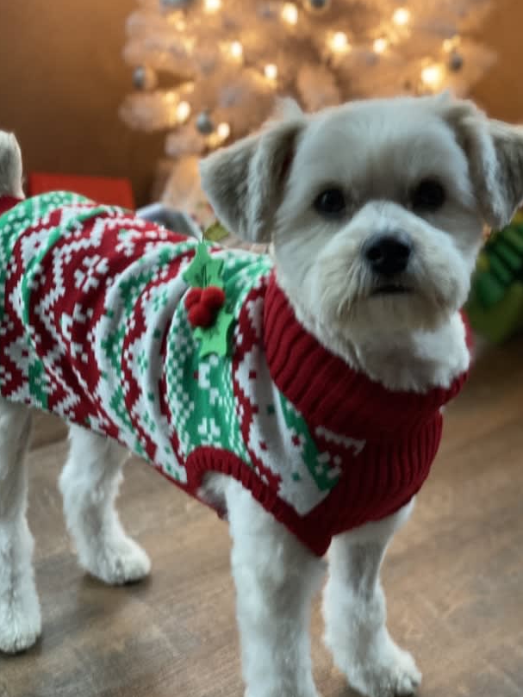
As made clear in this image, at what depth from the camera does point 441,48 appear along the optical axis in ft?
8.19

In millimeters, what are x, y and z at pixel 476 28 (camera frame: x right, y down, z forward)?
(652, -967, 2837)

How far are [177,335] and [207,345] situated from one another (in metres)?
0.06

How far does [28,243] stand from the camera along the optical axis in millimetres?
1357

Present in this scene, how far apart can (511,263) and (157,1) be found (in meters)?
1.19

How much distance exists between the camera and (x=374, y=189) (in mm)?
1050

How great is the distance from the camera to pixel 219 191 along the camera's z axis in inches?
44.7

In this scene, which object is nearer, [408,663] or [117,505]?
[408,663]

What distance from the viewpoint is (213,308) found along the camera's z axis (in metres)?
1.19

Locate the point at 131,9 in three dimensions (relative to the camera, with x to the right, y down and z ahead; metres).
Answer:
(-0.40, -1.04, 2.91)

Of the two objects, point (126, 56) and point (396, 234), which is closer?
point (396, 234)

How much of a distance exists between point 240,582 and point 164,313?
0.37 m

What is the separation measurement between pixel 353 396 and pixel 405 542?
2.65 feet

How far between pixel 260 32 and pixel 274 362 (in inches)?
60.3

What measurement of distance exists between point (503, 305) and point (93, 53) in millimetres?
1440

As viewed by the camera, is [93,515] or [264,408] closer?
[264,408]

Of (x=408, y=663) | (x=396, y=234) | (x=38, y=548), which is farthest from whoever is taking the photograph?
(x=38, y=548)

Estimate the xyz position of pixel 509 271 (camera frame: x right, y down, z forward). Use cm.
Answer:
(68, -21, 257)

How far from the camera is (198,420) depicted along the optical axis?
1196 mm

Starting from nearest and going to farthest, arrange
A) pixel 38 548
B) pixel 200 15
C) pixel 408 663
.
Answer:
pixel 408 663 < pixel 38 548 < pixel 200 15

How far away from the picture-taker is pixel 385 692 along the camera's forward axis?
145 cm

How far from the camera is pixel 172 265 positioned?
1.31m

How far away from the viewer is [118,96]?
2.96 m
